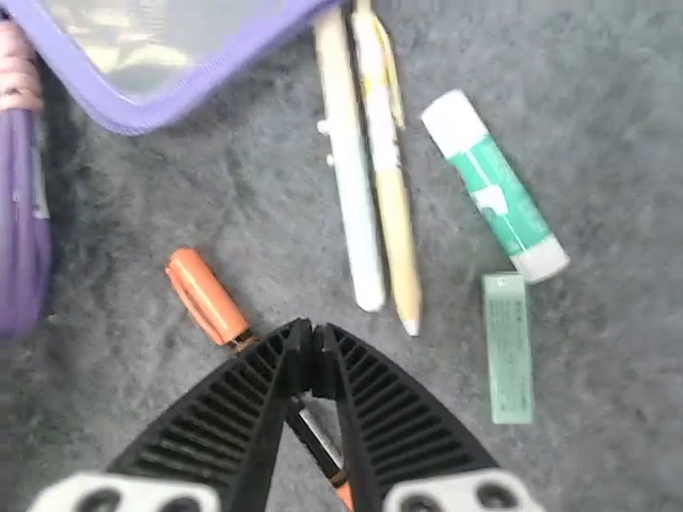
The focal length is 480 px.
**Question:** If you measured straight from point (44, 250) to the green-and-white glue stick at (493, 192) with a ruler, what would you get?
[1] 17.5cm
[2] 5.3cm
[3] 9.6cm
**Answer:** [1]

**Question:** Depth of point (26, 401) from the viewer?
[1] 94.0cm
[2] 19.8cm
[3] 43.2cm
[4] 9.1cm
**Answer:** [2]

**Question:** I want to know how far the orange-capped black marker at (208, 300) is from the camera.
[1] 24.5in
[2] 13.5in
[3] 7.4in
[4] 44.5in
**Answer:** [3]

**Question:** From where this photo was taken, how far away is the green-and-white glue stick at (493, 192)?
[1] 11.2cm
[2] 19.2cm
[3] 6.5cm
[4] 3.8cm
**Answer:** [2]

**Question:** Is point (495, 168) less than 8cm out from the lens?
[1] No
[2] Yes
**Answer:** [1]

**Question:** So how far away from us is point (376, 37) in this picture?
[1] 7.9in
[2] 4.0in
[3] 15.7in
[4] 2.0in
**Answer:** [1]

